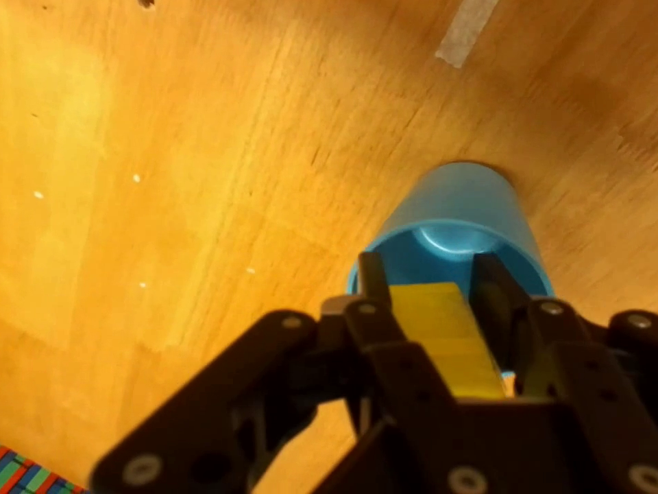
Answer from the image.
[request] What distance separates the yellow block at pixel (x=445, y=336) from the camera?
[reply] 0.143 meters
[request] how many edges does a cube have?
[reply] 12 edges
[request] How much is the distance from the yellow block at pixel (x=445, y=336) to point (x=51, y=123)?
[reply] 0.283 meters
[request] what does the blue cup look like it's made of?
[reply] Probably plastic
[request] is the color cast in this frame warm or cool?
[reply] Warm, yellow-orange
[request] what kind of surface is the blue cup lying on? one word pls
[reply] Wood
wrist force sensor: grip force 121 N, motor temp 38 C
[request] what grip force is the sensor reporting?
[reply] 121 N
